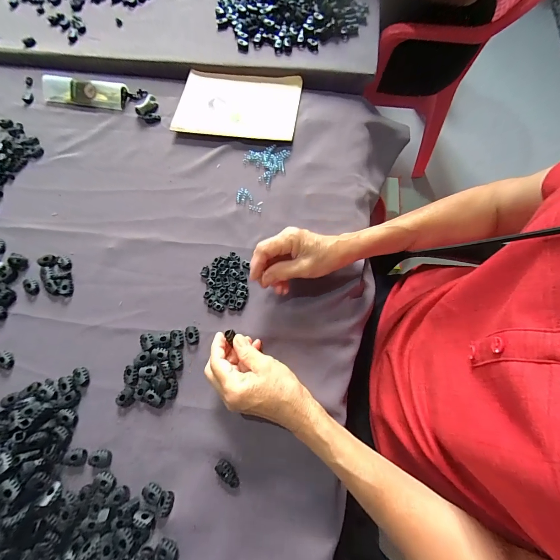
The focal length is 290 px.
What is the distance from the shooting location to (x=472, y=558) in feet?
0.798

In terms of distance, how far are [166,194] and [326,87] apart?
0.347 metres

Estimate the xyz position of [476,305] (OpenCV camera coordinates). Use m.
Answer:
(0.187, 0.023, 0.278)

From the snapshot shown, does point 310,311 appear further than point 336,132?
No

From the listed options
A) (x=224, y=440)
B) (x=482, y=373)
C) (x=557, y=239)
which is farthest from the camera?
(x=224, y=440)

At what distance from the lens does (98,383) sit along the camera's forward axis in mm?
375

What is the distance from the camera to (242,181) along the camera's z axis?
0.453 metres

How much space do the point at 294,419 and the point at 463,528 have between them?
162 mm

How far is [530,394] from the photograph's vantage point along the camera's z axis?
19.4 cm

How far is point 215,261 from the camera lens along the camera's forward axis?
410 millimetres

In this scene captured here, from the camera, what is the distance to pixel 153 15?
567 millimetres

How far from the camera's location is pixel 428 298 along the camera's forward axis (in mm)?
376

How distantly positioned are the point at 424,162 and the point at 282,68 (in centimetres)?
72.8

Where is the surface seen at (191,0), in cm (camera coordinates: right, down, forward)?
(-19.0, -60.3, 57.9)

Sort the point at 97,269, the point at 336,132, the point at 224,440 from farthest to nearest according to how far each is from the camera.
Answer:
the point at 336,132
the point at 97,269
the point at 224,440

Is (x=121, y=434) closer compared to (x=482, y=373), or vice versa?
(x=482, y=373)

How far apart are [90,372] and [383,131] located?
58.4 cm

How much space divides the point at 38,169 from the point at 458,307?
0.657 metres

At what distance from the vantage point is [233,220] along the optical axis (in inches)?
17.13

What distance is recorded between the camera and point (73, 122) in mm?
514

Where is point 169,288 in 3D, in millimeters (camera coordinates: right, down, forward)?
(-154, 10, 409)

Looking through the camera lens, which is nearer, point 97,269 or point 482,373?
point 482,373

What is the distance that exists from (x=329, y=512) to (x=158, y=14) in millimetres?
885
